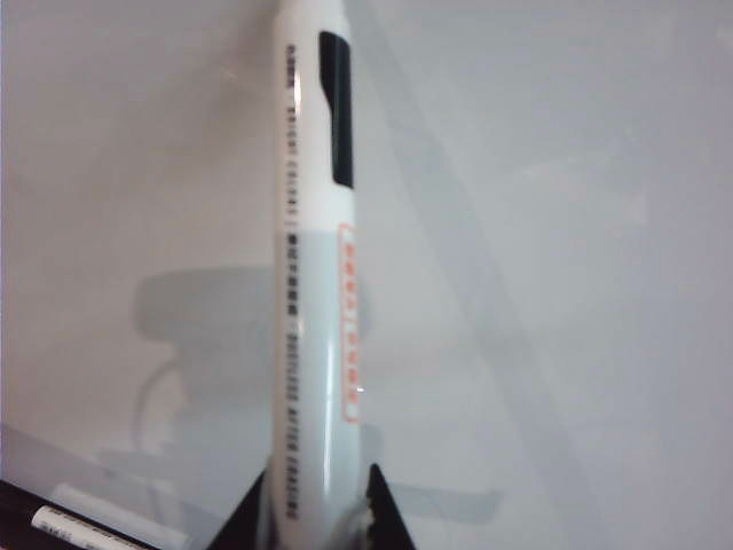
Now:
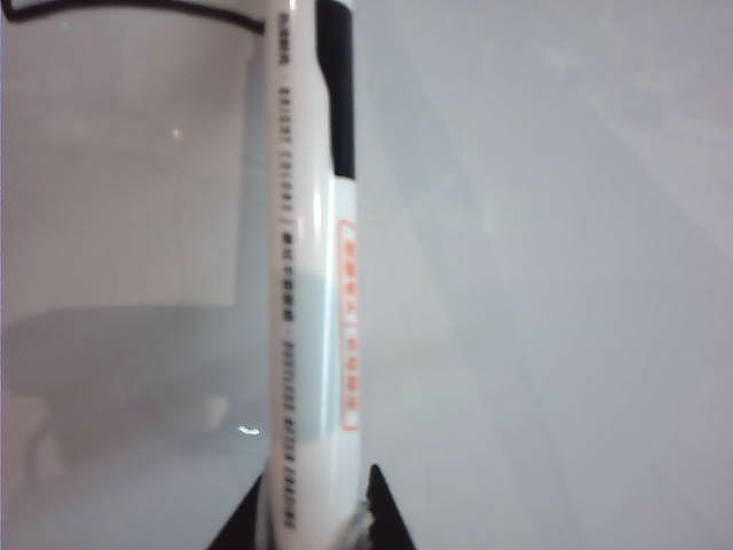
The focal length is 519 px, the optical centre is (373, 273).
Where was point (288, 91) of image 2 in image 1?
moved
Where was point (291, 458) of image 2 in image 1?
moved
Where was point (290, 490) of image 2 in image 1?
on the gripper
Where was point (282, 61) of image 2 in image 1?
moved
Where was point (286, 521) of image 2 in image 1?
on the gripper
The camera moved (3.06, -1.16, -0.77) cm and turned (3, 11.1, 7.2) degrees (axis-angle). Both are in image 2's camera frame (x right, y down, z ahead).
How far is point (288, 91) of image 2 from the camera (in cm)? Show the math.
Same point in image 1: it moved, so can't triangulate
Depth ≈ 8.9 cm
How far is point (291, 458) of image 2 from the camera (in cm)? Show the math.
Same point in image 1: it moved, so can't triangulate
Depth ≈ 8.7 cm
